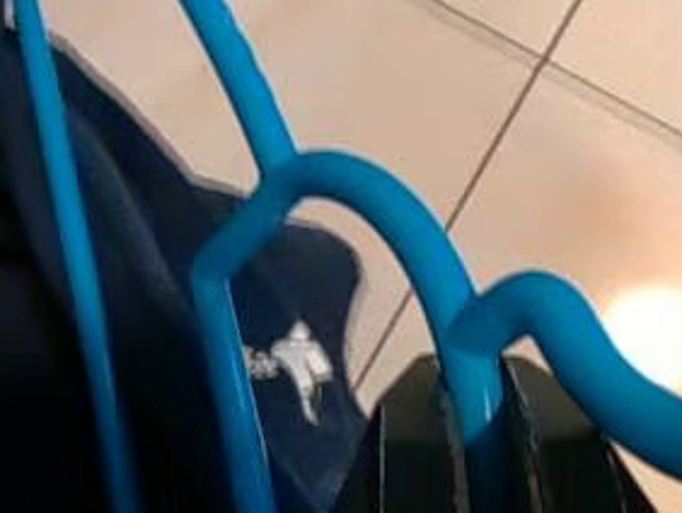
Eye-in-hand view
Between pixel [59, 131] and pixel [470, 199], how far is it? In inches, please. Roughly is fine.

22 inches

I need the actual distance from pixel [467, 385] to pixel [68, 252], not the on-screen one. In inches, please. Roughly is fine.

4 inches

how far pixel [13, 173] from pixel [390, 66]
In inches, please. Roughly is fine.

23 inches

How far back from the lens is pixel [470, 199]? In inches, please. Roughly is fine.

28 inches

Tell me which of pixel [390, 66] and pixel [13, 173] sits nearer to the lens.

pixel [13, 173]

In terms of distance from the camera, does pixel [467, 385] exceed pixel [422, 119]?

nope

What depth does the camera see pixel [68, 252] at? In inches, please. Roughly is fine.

7 inches

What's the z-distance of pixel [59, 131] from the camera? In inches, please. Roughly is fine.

7 inches

